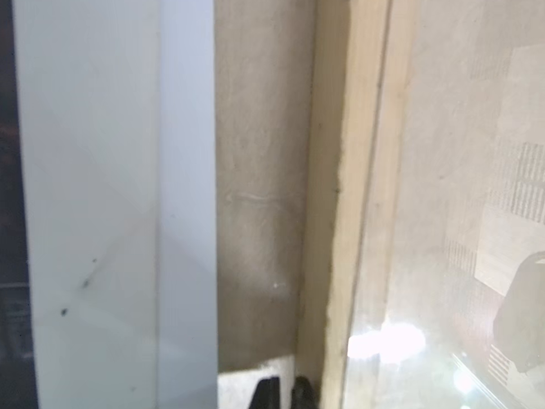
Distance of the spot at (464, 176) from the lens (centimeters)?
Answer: 10.5 cm
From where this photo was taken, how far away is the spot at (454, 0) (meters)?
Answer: 0.091 m
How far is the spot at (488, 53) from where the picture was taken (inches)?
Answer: 3.8 in
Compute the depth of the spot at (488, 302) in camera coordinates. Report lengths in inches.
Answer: 4.7 in
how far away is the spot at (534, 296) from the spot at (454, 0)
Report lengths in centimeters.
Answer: 9.2 cm
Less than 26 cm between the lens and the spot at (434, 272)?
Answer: yes
